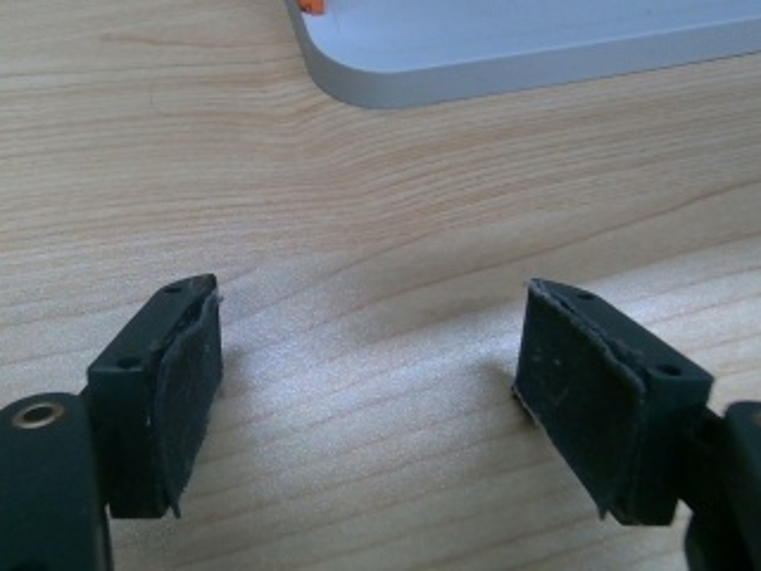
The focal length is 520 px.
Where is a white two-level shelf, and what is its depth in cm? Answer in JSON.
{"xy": [531, 46], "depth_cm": 14.6}
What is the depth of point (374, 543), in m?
0.092
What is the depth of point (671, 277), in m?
0.120
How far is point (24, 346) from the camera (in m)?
0.110
